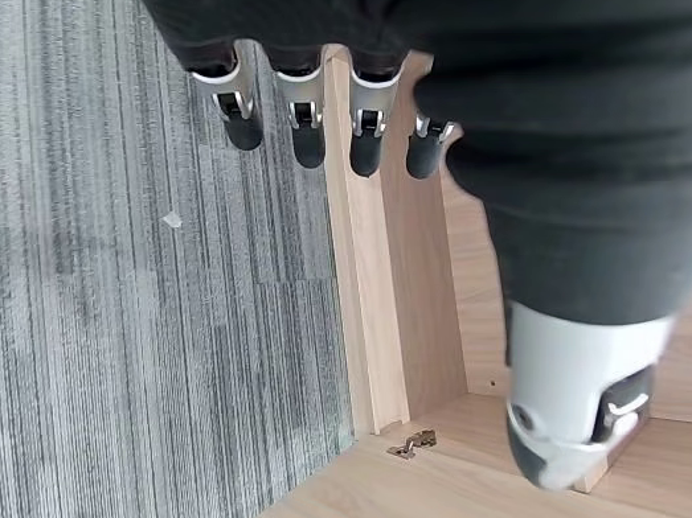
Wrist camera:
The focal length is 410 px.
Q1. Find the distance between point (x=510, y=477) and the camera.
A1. roughly 0.637 m

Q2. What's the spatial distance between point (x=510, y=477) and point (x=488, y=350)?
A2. roughly 0.369 m

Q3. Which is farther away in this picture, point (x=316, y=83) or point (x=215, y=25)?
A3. point (x=316, y=83)

